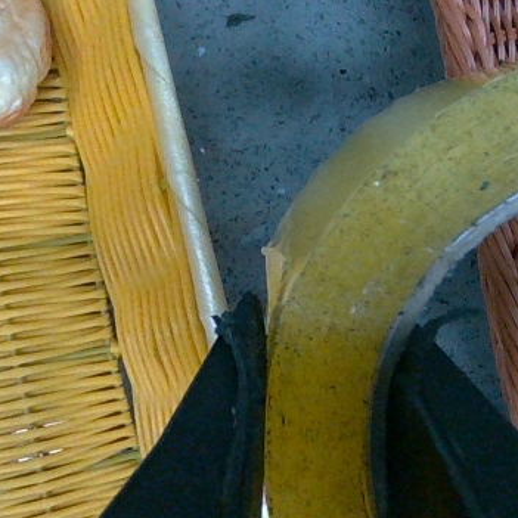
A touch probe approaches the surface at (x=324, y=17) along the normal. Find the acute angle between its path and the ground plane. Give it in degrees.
~90°.
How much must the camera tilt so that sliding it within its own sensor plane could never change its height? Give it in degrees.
~12°.
